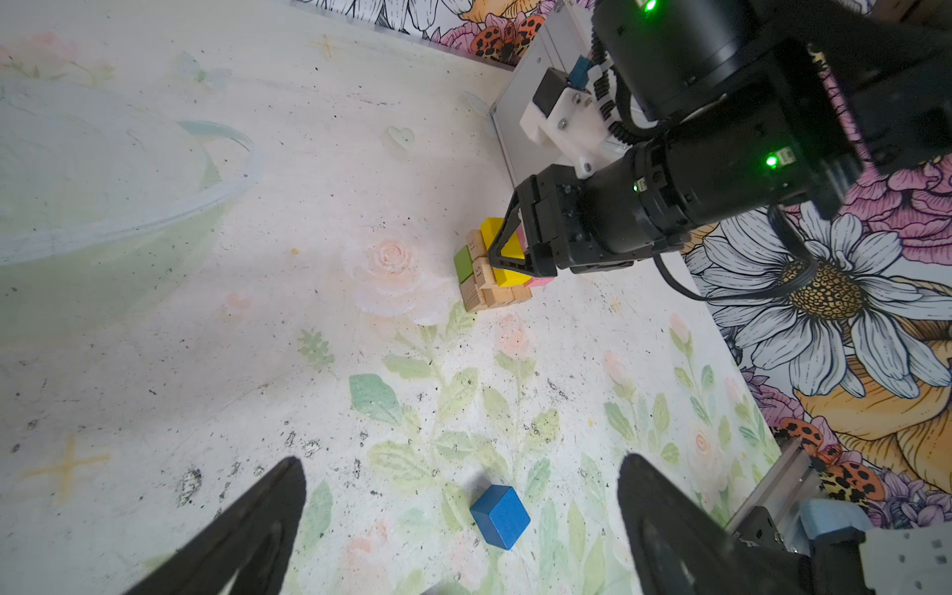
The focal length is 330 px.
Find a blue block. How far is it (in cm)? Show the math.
Location: (499, 516)
Endpoints: (479, 529), (522, 505)
Apparent span = sqrt((522 - 479)^2 + (529 - 505)^2) = 49 px
Actual span ≈ 3.9 cm
Depth = focal length * actual span / apparent span = 330 * 3.9 / 49 = 26.3 cm
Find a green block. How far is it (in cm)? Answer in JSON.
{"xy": [462, 264], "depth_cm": 35.6}
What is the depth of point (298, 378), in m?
0.257
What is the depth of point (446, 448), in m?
0.289
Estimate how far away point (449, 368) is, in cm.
31.9
